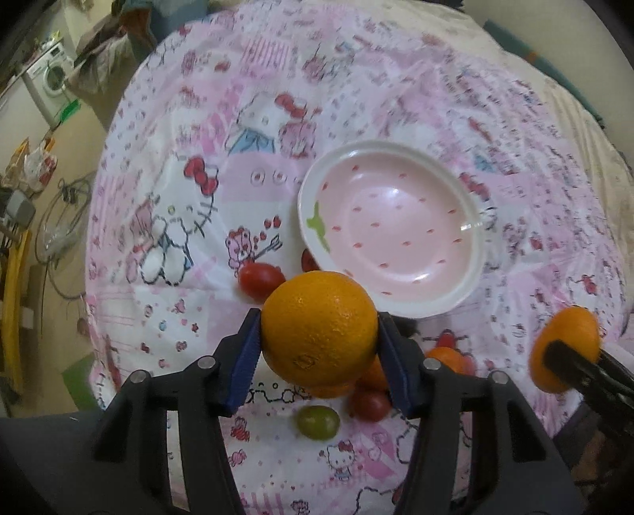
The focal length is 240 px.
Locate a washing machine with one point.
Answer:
(48,84)

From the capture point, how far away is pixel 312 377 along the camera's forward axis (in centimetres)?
9.8

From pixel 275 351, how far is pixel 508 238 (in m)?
0.310

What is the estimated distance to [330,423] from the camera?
14.6 cm

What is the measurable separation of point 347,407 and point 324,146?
0.266m

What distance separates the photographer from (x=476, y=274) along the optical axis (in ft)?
0.658

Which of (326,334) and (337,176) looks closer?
(326,334)

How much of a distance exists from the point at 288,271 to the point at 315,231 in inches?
1.61

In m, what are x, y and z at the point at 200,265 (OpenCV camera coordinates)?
(-0.098, 0.009, 0.187)

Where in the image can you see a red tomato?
(260, 279)

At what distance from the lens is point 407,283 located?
21.6 centimetres

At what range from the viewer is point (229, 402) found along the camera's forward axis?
61 millimetres

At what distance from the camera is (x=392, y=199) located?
257mm

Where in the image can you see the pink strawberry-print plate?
(390, 227)

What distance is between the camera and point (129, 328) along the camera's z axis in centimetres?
15.5

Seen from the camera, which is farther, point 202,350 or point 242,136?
point 242,136

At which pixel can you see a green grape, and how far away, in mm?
[318, 423], 146 mm

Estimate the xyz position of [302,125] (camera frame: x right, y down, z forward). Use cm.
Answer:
(-1.9, -15.5, 26.6)

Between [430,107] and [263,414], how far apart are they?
47.1 centimetres

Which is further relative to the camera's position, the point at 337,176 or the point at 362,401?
the point at 337,176

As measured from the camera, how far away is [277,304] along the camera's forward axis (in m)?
0.105
